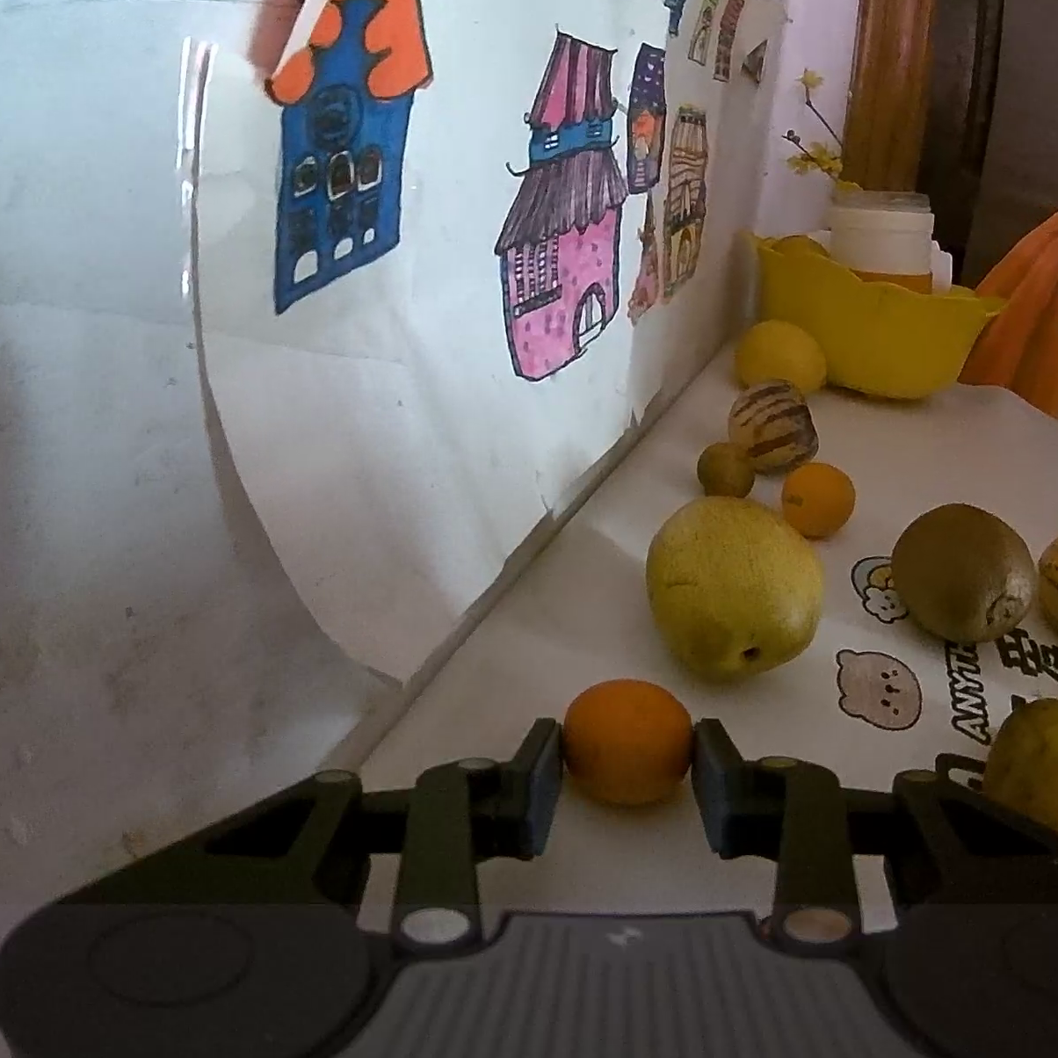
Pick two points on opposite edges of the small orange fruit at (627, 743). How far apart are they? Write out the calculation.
Actual size ≈ 3.2 cm
Edge pixels: (627, 678), (627, 809)
Apparent size = 809 − 678 = 131 px
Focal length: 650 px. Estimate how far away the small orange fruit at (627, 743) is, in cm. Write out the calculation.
Depth = focal length × actual size ÷ apparent size = 650 × 3.2 ÷ 131 = 15.9 cm
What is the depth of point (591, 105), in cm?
16.8
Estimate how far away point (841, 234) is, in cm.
42.0
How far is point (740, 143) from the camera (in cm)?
37.3
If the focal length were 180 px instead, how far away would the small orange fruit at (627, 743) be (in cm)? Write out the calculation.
Depth = focal length × actual size ÷ apparent size = 180 × 3.2 ÷ 131 = 4.4 cm
